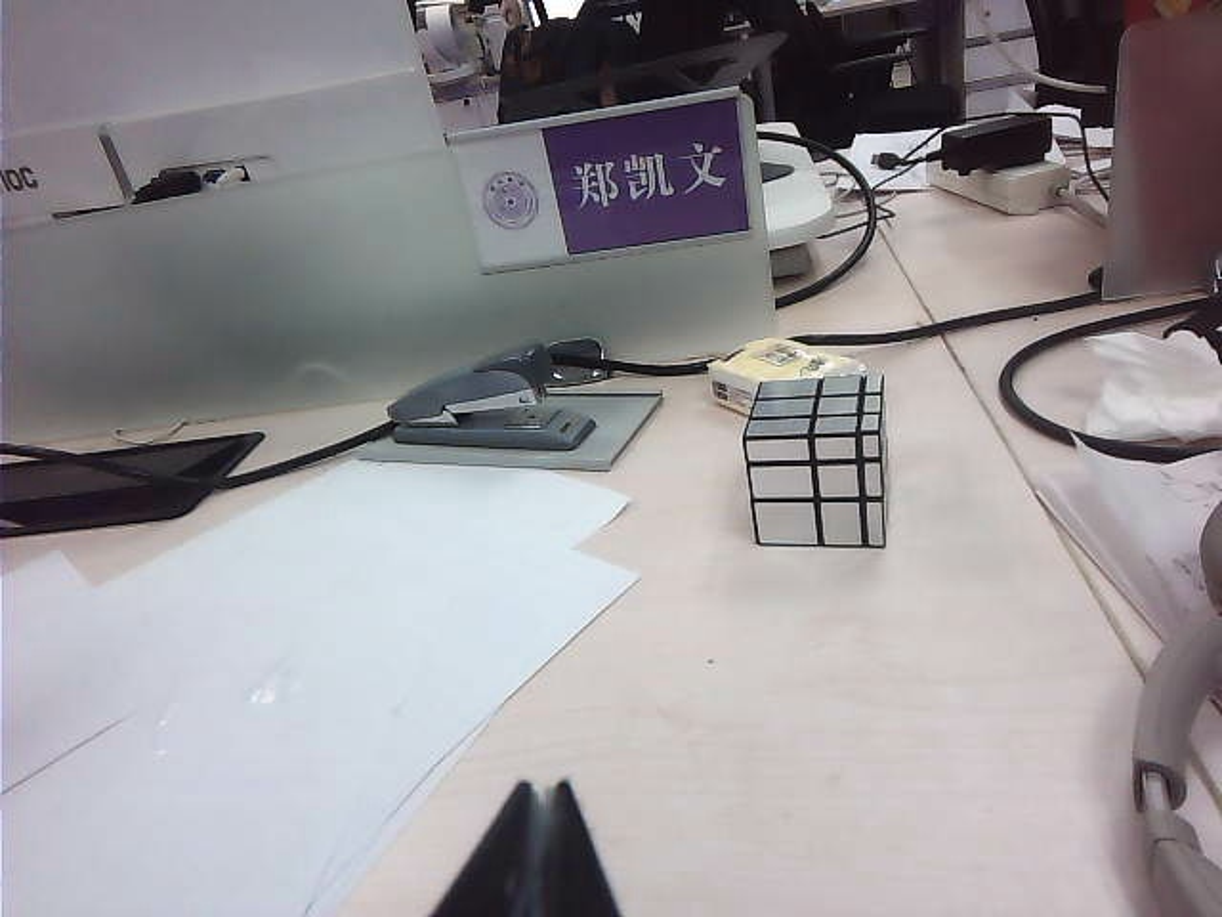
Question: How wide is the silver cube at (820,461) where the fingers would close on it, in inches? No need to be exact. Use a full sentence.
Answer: A gripper closing on the silver cube at (820,461) needs an opening of about 2 inches.

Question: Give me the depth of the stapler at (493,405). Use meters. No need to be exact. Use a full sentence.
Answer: The camera sees the stapler at (493,405) at a depth of 0.52 meters.

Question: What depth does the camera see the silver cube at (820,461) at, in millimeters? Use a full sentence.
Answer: Measured from the camera, the silver cube at (820,461) is 367 millimeters away.

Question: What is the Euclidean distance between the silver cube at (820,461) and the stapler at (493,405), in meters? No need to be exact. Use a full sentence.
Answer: The straight-line distance between the silver cube at (820,461) and the stapler at (493,405) is 0.23 meters.

